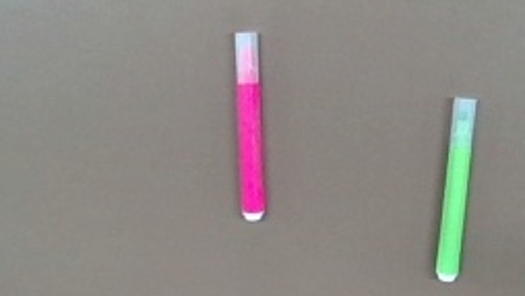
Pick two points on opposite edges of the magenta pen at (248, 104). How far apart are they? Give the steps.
True span ≈ 13.1 cm
Edge pixels: (245, 31), (254, 219)
Apparent span = √((254 - 245)² + (219 - 31)²) = 188 px
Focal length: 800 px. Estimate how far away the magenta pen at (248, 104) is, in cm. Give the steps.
Depth = focal length × true span / apparent span = 800 × 13.1 / 188 = 55.7 cm
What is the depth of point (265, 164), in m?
0.571
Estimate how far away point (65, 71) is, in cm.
56.1
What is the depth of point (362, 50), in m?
0.555
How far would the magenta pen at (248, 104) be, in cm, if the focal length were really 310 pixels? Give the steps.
Depth = focal length × true span / apparent span = 310 × 13.1 / 188 = 21.6 cm
